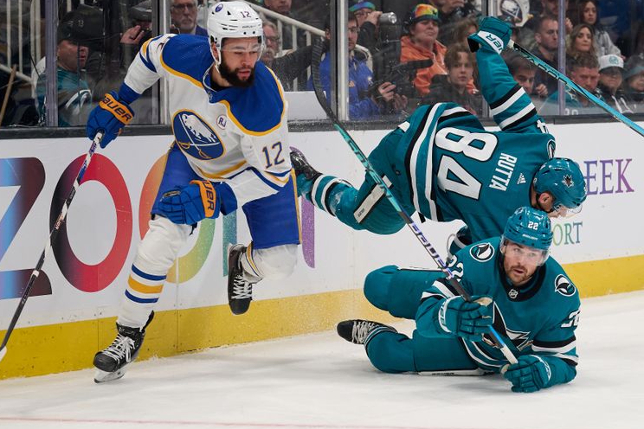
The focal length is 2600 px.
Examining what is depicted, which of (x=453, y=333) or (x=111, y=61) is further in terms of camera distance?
(x=111, y=61)

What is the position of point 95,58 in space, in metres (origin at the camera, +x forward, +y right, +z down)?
(9.26, -0.81, -0.56)

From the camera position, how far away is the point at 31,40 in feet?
29.1

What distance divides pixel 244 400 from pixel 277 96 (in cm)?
121

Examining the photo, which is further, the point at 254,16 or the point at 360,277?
the point at 360,277

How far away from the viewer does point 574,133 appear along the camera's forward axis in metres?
12.7

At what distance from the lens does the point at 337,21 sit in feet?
35.6

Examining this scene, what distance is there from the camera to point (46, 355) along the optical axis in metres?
8.75

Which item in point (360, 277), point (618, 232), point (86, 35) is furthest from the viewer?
point (618, 232)

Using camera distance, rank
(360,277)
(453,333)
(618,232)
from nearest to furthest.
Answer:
(453,333), (360,277), (618,232)

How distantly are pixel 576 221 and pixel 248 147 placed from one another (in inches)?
172

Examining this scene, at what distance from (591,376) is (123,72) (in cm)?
212

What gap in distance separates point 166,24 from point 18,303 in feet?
5.05

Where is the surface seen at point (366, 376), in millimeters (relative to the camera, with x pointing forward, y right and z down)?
(8665, 149, 541)

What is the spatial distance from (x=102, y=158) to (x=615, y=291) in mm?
4620

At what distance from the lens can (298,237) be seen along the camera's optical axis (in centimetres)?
920

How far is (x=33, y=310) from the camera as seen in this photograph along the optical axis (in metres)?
8.66

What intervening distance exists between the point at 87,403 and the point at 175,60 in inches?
56.8

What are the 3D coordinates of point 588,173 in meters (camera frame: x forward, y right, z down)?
(12.75, 1.31, -0.20)

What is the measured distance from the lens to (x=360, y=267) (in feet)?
35.9

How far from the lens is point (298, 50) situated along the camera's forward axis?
1062cm

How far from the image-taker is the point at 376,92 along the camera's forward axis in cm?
1124
